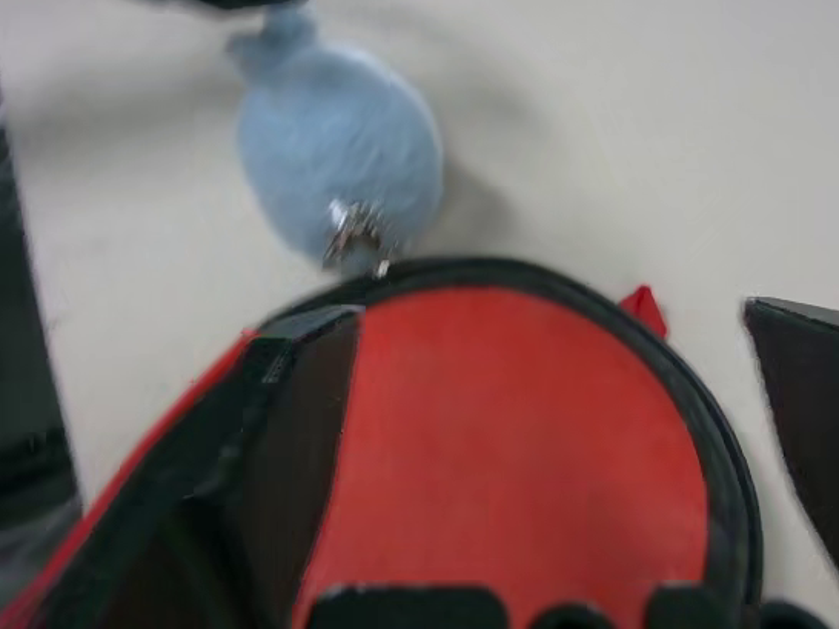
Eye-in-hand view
The object referred to as the small pale blue soft toy @ (340, 145) is roughly 4in long.
